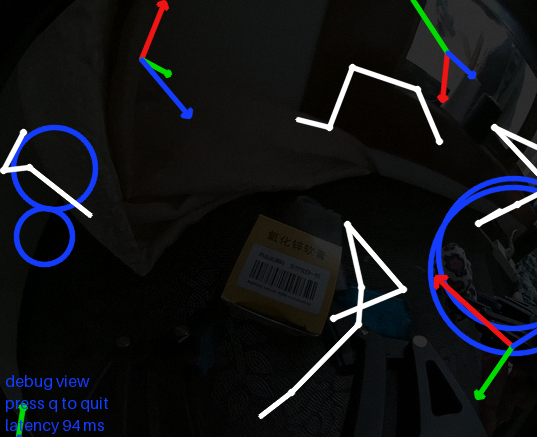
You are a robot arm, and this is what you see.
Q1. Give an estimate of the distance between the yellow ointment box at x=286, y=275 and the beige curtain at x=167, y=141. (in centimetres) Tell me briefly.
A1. Looks like 17.9 cm.

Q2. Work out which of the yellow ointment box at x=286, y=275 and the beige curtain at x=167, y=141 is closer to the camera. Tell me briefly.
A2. Looks like the yellow ointment box.

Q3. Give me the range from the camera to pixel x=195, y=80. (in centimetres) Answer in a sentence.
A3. The camera is 19.3 cm from pixel x=195, y=80.

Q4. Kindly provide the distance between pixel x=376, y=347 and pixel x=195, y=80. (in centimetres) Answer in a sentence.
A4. It's about 29.9 cm.

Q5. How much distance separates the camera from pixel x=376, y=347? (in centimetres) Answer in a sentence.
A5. I'd say 6.3 cm.

